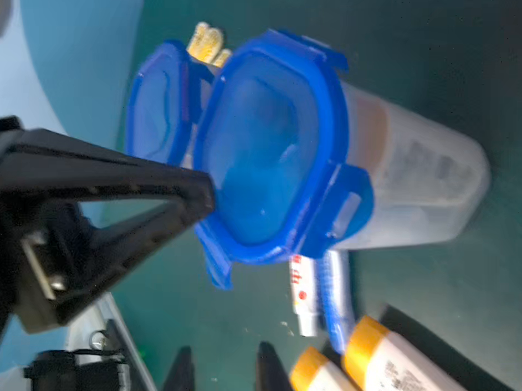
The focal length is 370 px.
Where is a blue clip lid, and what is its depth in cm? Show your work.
Position in the image: (295, 200)
Edge pixels: (250, 41), (292, 255)
Span in pixels = √((292 − 250)² + (255 − 41)²) = 218 px
Real span ≈ 8.3 cm
Depth = focal length × real span / span in pixels = 370 × 8.3 / 218 = 14.1 cm
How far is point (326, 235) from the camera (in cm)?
13.2
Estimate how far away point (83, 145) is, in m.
0.150
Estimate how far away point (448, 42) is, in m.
0.234
